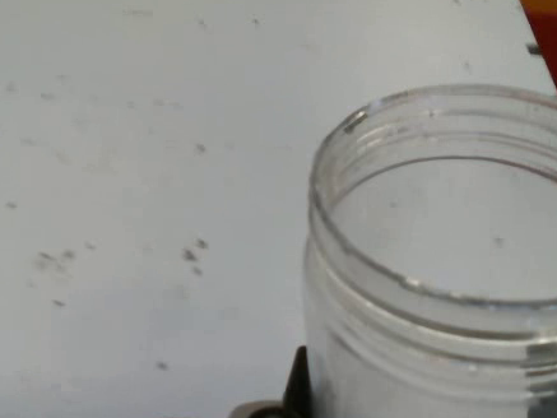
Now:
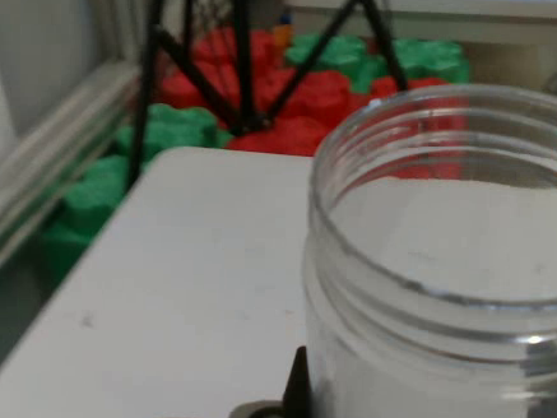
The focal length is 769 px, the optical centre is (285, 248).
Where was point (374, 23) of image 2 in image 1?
out of view
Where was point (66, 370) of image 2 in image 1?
out of view
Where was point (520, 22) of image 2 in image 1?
out of view
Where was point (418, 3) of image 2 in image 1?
out of view
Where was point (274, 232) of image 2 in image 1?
out of view
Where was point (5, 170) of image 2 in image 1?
out of view
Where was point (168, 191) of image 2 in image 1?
out of view
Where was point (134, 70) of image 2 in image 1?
out of view
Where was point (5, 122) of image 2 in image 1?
out of view
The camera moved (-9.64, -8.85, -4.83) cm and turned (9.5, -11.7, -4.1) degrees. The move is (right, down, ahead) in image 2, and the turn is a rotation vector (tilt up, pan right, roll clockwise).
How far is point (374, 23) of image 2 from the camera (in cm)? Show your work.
Same point in image 1: out of view, so can't triangulate
Estimated depth ≈ 88.1 cm
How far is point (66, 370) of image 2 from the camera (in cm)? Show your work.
Same point in image 1: out of view, so can't triangulate
Estimated depth ≈ 56.8 cm
